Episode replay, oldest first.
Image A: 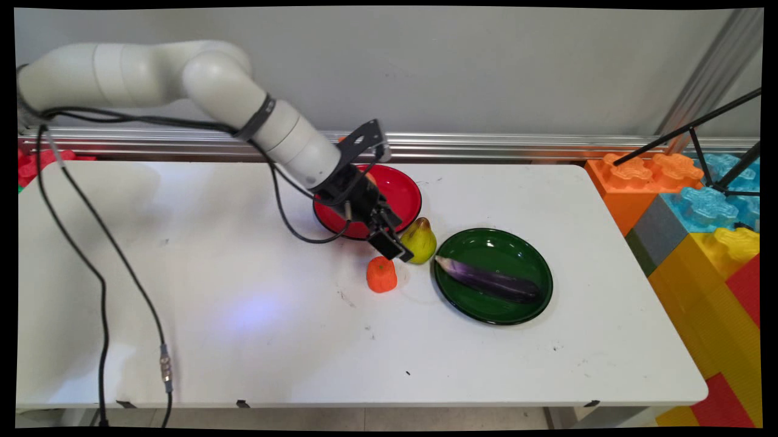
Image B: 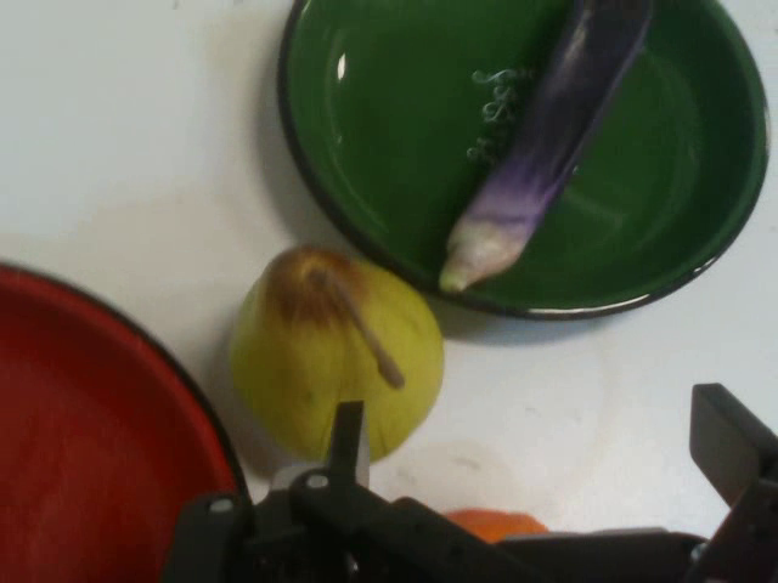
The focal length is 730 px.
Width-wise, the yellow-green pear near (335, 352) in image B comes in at 74 mm.
